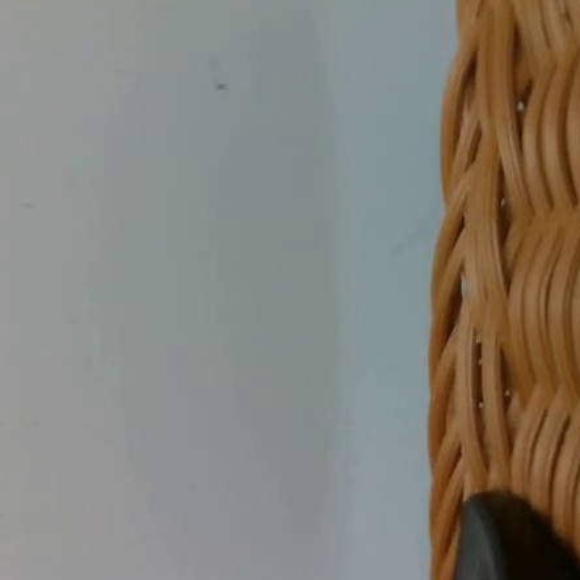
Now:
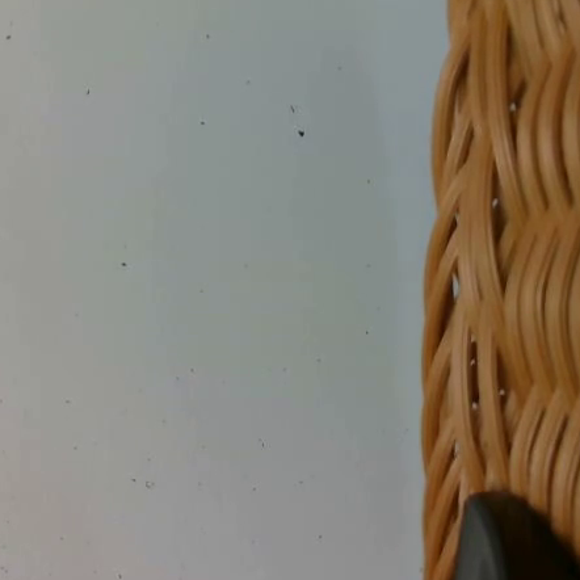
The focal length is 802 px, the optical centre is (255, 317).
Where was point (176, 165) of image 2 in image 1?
[95, 111]
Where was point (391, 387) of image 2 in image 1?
[304, 342]
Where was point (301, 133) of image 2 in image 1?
[223, 86]
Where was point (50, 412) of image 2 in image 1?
out of view
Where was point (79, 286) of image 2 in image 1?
out of view
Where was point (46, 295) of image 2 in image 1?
out of view
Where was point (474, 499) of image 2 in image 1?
on the gripper
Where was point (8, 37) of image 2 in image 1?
out of view
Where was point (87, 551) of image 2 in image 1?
out of view
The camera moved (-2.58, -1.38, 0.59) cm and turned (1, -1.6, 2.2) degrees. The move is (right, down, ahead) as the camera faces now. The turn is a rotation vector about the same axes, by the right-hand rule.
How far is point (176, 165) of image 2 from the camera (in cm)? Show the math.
Same point in image 1: (95, 111)
Lens distortion: small
Without the rotation = (95, 111) rotated by (-1, 1.6, -2.2) degrees = (111, 133)
Disparity in x = 111 − 176 = -65 px
Pixels from centre = 111 − 255 = -144 px
Depth = (focal length × move right − pixels from centre × move ahead) ÷ disparity = (802 × (-2.58) − (-144) × 0.59) ÷ (-65) = (-2069.16 − (-84.96)) ÷ (-65) = -1984.2 ÷ (-65) = 30.5 cm
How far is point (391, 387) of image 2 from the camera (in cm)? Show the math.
Same point in image 1: (304, 342)
Lens distortion: small
Without the rotation = (304, 342) rotated by (-1, 1.6, -2.2) degrees = (328, 354)
Disparity in x = 328 − 391 = -63 px
Pixels from centre = 328 − 255 = 73 px
Depth = (focal length × move right − pixels from centre × move ahead) ÷ disparity = (802 × (-2.58) − 73 × 0.59) ÷ (-63) = (-2069.16 − 43.07) ÷ (-63) = -2112.23 ÷ (-63) = 33.5 cm
